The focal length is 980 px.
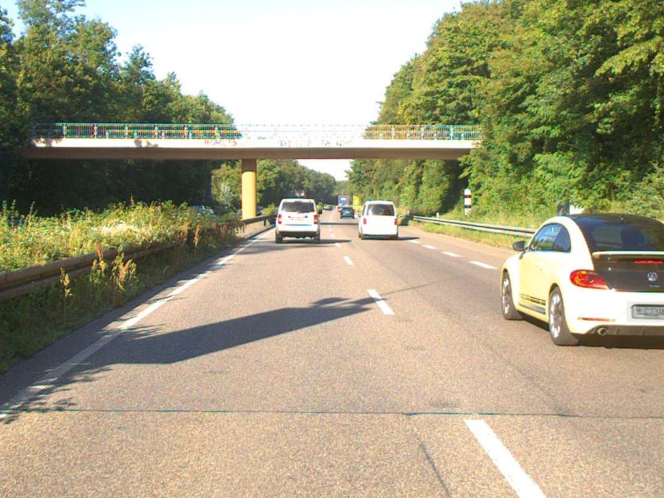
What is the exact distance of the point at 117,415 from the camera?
7.18 meters

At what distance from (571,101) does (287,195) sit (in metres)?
11.6

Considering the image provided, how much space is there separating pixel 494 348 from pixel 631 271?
169 centimetres

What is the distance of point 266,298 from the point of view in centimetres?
1607

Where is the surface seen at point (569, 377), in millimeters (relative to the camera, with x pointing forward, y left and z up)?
(8963, -2153, -1112)

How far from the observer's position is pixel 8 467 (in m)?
5.74

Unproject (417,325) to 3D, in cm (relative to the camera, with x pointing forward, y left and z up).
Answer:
(1261, -110, -93)

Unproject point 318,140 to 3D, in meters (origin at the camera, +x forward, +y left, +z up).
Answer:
(69.48, 0.98, 7.37)

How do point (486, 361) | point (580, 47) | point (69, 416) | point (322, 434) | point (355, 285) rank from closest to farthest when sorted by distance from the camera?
point (322, 434), point (69, 416), point (486, 361), point (355, 285), point (580, 47)

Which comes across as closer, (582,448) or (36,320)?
(582,448)

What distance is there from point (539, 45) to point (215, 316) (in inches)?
856

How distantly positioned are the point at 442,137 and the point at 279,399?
63211 mm

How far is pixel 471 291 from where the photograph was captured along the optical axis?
58.6 feet

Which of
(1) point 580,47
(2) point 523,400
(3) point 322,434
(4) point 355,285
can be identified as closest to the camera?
(3) point 322,434

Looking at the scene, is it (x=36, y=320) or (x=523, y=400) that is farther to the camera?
(x=36, y=320)

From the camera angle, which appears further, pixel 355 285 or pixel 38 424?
pixel 355 285

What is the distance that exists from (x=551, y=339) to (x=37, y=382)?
19.7 ft

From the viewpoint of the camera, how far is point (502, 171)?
185ft

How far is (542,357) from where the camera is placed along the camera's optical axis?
33.3ft

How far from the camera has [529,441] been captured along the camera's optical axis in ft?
22.2

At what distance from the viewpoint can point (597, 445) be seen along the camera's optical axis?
6.49 metres

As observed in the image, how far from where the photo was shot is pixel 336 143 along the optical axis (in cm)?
6962

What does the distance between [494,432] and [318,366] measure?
2820 mm
